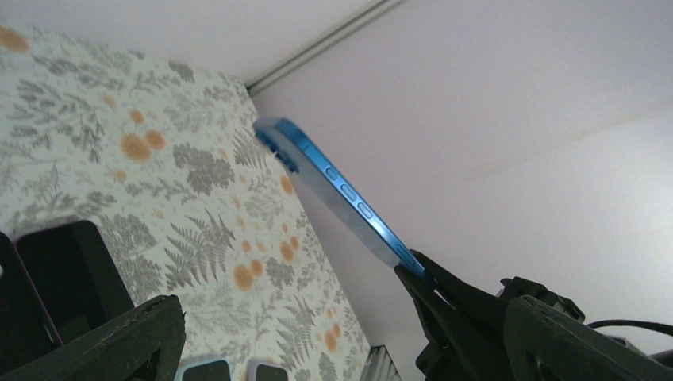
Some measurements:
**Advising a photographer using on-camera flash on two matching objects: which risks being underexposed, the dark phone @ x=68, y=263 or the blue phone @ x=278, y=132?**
the dark phone

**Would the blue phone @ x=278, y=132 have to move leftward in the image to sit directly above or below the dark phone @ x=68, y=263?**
yes

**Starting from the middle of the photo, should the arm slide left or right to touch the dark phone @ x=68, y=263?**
left

